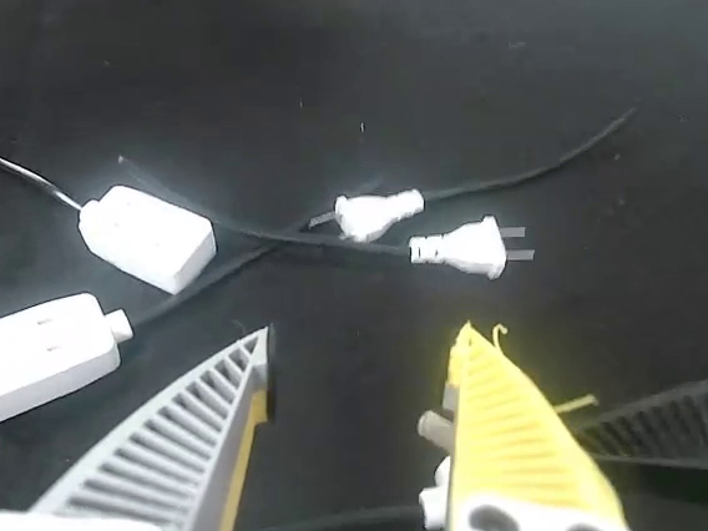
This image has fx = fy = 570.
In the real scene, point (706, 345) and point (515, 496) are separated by 7.7 inches, point to point.
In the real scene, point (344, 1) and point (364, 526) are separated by 11.8 inches, point to point.
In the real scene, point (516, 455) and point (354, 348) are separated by 5.4 inches, point to point.
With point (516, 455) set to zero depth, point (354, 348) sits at 5.3 inches.
